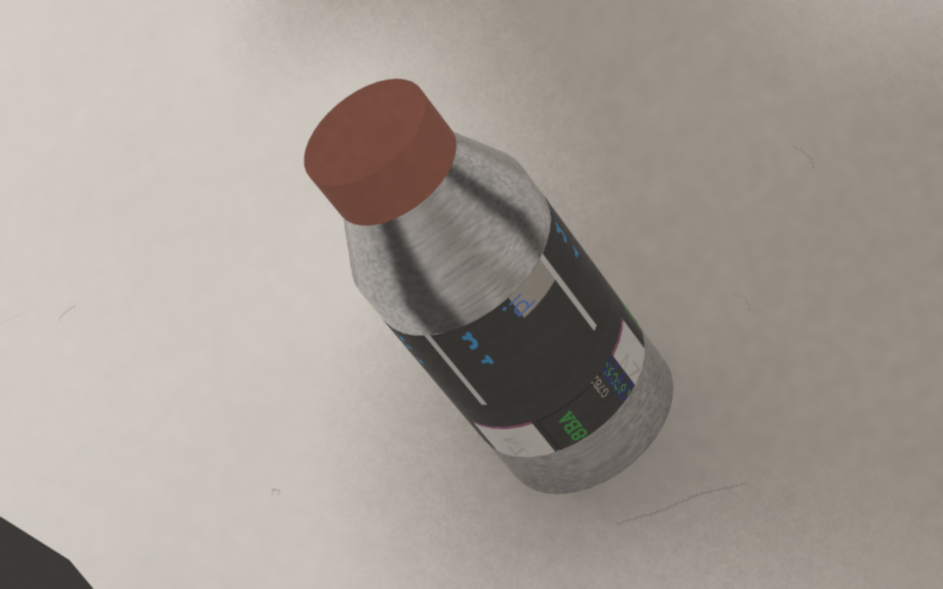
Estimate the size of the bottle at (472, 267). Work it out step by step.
True size ≈ 10.8 cm
Opposite edges: (338, 104), (632, 462)
Size in the image = √((632 − 338)² + (462 − 104)²) = 463 px
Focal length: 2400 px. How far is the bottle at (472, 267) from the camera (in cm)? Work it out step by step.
Depth = focal length × true size / size in the image = 2400 × 10.8 / 463 = 56.0 cm
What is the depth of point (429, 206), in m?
0.50
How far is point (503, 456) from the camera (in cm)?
55.4
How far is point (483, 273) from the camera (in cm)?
50.7
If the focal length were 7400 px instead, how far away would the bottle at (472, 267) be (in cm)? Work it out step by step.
Depth = focal length × true size / size in the image = 7400 × 10.8 / 463 = 172.6 cm
